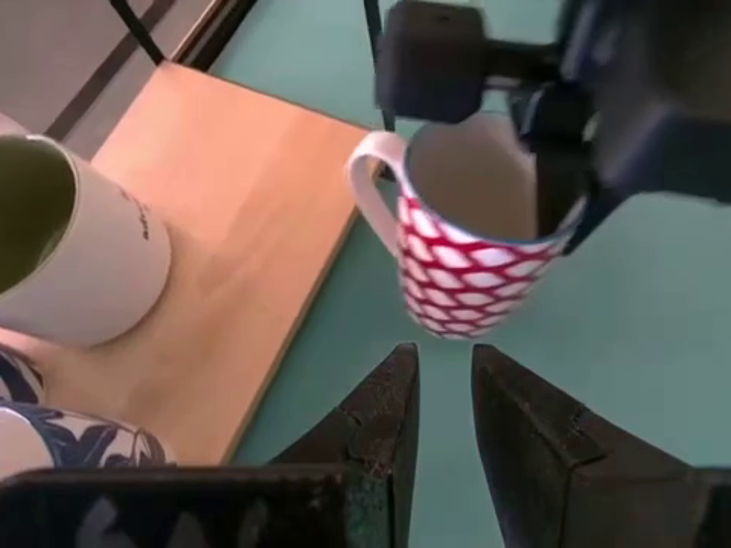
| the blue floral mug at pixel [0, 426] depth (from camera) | 0.198 m. |
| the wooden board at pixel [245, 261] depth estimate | 0.324 m. |
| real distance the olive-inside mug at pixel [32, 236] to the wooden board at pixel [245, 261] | 0.125 m. |
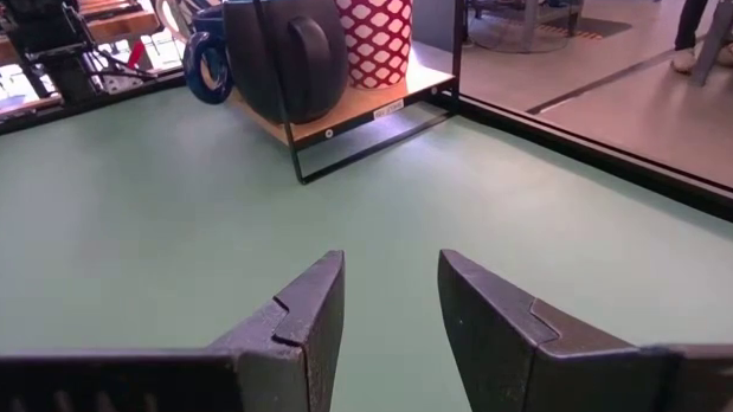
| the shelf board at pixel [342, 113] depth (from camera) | 0.349 m. |
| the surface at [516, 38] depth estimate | 2.681 m. |
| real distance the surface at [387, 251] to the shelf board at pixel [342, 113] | 0.145 m. |
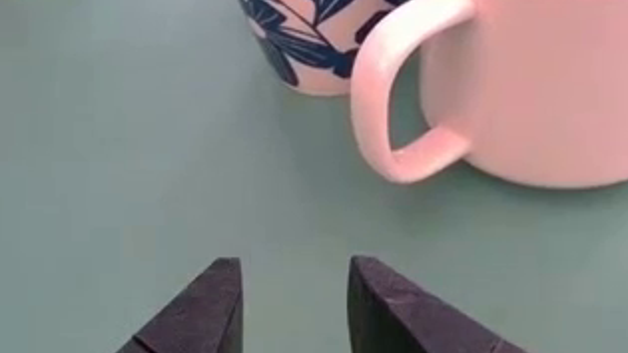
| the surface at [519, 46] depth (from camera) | 0.195 m. |
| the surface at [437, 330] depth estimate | 0.081 m. |
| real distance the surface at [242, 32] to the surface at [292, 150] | 0.094 m. |
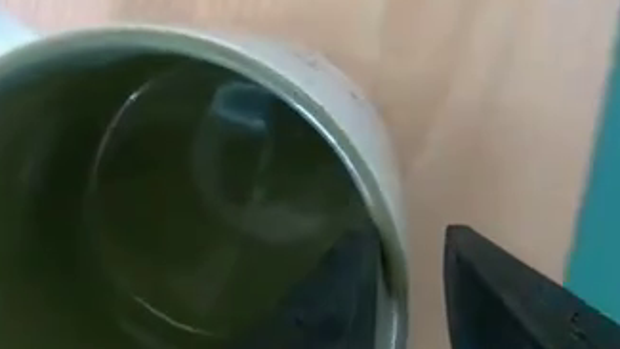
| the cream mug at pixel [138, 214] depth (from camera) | 0.178 m. |
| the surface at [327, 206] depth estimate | 0.177 m. |
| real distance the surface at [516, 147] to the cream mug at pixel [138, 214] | 0.114 m. |
